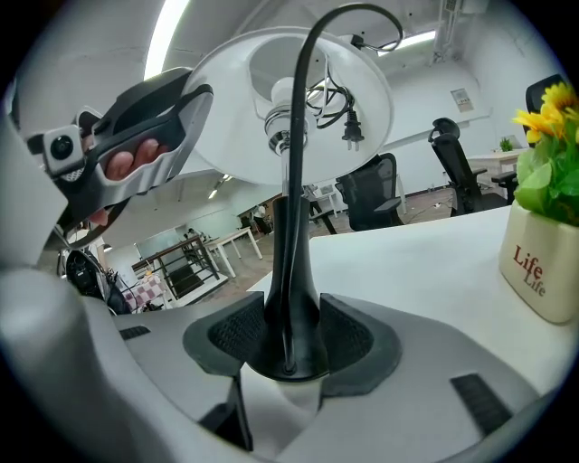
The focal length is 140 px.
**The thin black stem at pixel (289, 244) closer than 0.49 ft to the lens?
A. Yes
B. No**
A.

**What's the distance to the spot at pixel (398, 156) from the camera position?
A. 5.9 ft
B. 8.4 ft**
B.

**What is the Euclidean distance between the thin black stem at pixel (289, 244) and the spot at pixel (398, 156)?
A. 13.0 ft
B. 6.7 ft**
A.

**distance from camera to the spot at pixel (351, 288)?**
0.6 ft

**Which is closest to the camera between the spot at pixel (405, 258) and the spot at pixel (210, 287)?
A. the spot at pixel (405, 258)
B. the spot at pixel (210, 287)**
A.

